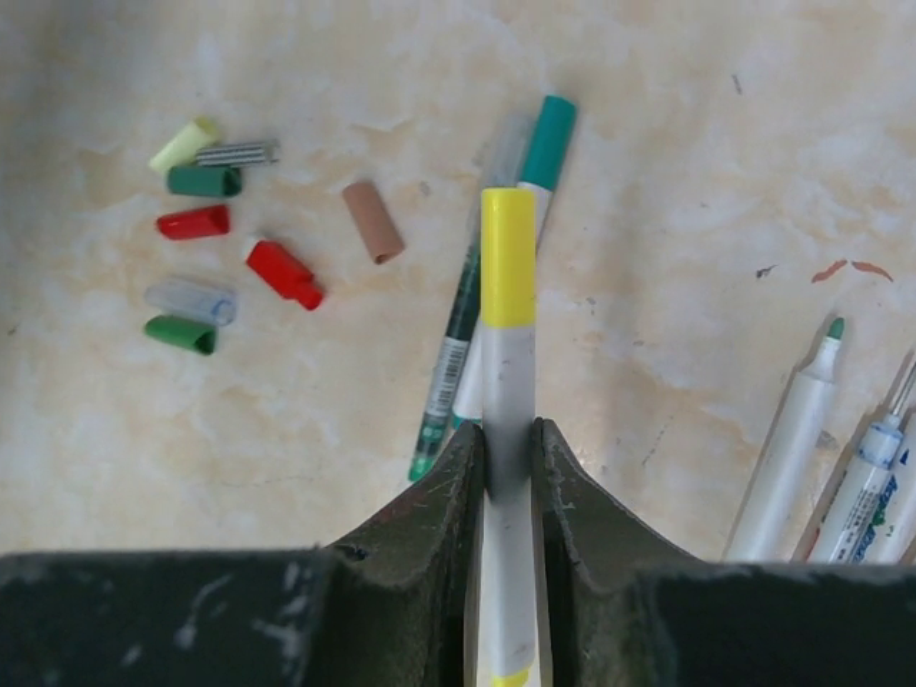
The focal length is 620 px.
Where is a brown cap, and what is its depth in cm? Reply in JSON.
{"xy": [365, 206], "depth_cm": 23.5}
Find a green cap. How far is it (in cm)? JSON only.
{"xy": [181, 332], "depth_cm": 26.6}
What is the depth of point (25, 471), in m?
0.316
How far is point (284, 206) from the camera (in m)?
0.256
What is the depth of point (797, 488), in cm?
20.2
